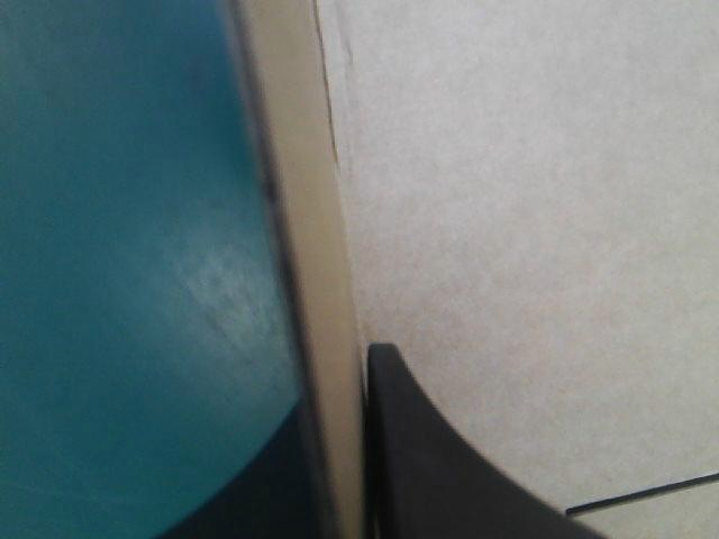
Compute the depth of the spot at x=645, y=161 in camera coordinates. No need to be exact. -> around 172 mm
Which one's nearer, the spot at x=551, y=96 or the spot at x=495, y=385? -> the spot at x=551, y=96
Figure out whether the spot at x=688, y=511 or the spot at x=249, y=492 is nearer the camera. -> the spot at x=249, y=492
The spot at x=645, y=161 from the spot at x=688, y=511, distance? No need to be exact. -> around 135 mm
